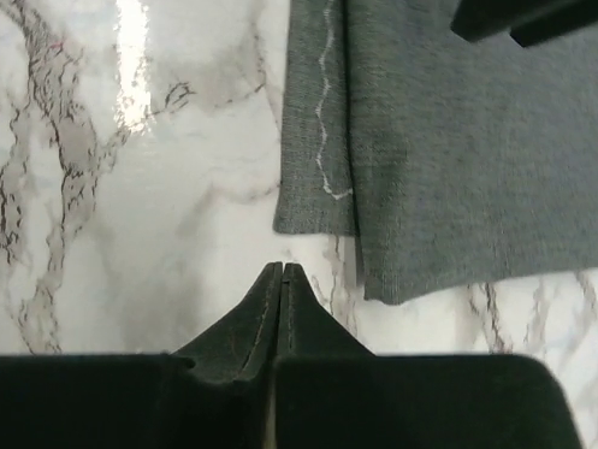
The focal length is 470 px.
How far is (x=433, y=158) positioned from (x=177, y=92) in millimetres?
137

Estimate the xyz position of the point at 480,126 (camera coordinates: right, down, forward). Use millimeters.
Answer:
(105, -56, 269)

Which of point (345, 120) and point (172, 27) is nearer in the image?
point (172, 27)

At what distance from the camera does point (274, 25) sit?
204mm

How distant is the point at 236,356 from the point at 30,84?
136mm

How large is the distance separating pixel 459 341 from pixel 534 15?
17.8cm

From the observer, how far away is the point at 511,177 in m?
0.275

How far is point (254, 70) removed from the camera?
200 mm

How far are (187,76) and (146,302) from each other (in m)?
0.090

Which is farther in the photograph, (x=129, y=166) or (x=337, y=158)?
(x=337, y=158)

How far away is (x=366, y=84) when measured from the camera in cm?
21.1

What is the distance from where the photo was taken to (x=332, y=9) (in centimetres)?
21.6

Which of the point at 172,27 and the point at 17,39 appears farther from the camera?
the point at 172,27

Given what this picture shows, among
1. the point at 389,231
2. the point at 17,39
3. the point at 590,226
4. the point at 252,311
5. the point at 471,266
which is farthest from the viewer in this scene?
the point at 590,226

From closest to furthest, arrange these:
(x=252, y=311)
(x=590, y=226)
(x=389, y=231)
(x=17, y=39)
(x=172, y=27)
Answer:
1. (x=252, y=311)
2. (x=17, y=39)
3. (x=172, y=27)
4. (x=389, y=231)
5. (x=590, y=226)

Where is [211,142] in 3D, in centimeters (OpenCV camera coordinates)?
(-3.6, -3.4, 19.3)

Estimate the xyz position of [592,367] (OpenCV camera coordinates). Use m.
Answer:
(0.212, 0.103, 0.339)

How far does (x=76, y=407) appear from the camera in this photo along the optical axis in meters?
0.032

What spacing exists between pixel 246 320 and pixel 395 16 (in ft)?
0.604

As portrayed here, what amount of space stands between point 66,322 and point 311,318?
11.3 centimetres

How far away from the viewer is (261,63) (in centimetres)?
20.2

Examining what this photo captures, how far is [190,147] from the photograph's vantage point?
0.189 metres

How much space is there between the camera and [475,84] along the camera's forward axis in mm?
265
